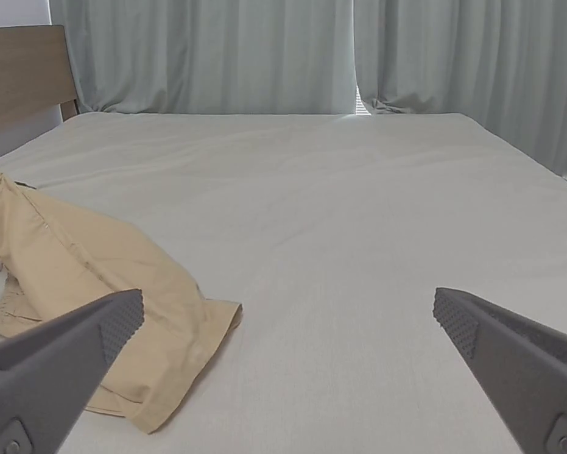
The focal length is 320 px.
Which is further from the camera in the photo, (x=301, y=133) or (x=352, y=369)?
(x=301, y=133)

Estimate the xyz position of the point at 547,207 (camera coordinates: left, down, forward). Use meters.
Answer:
(-0.632, -0.007, 0.630)

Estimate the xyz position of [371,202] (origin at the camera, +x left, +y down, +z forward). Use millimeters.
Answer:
(-197, -51, 702)

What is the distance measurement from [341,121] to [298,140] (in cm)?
31.5

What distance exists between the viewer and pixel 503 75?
1182 millimetres

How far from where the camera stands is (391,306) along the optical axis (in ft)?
1.494

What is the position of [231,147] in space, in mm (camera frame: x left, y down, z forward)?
(172, -255, 1010)

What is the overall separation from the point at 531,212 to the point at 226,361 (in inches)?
27.33

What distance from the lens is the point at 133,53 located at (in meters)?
1.265

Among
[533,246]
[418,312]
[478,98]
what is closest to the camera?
[418,312]

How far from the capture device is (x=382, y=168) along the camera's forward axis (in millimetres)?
851

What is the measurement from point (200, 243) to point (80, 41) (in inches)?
55.18

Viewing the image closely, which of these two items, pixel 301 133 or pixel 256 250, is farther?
pixel 301 133

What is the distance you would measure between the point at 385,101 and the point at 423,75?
0.214 metres

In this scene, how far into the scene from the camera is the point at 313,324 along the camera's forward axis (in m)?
0.441

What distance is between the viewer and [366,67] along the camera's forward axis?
49.35 inches

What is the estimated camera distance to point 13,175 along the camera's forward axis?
79.5 centimetres

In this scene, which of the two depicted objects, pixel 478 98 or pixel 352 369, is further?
pixel 478 98

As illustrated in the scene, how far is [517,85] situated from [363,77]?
30.59 inches

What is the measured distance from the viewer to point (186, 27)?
1.217m

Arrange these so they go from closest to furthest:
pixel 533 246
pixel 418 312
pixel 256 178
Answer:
1. pixel 418 312
2. pixel 533 246
3. pixel 256 178

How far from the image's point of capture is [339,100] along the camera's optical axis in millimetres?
1348

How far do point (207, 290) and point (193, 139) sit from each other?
74.1cm
